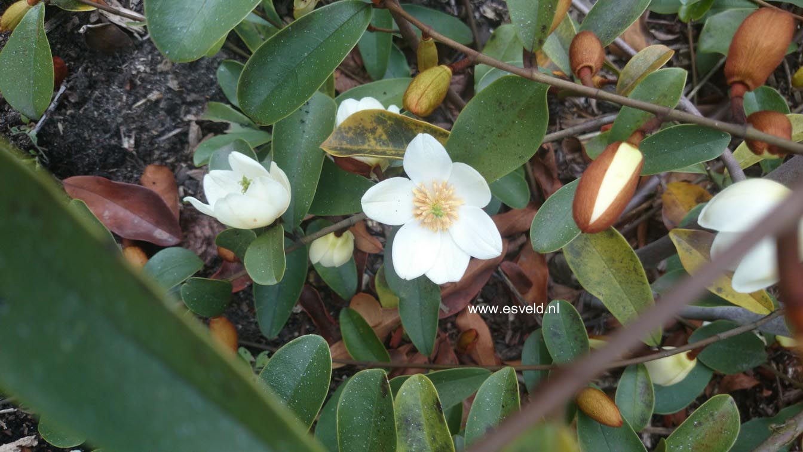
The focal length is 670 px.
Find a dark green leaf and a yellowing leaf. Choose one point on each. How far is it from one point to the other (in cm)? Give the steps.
Dark green leaf: at (500, 127), depth ≈ 20.0 cm
Yellowing leaf: at (378, 135), depth ≈ 20.2 cm
Difference in the image plane ≈ 3.7 cm
Depth difference = 20.2 - 20.0 = 0.2 cm
Total distance = √(difference in the image plane² + depth difference²) = √(3.7² + 0.2²) = 3.7 cm
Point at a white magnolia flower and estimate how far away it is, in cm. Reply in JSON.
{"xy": [434, 214], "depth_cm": 21.0}
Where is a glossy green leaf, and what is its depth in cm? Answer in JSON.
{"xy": [303, 152], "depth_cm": 22.0}
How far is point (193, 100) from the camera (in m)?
0.284
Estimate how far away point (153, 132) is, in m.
0.280
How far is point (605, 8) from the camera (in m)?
0.222
